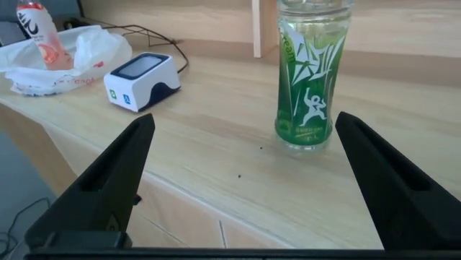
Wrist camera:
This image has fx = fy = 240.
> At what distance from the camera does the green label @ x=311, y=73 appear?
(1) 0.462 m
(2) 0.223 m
2
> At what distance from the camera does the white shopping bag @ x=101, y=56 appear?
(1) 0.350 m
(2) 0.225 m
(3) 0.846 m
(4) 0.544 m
4
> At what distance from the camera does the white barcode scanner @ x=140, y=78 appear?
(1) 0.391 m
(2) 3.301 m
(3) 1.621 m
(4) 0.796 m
1
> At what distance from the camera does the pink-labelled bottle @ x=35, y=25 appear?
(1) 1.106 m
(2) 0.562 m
2
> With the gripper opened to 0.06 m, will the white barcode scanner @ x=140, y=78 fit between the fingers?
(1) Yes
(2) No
2
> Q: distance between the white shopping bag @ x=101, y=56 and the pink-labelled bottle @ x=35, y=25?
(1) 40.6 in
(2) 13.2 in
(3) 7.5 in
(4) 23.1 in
3
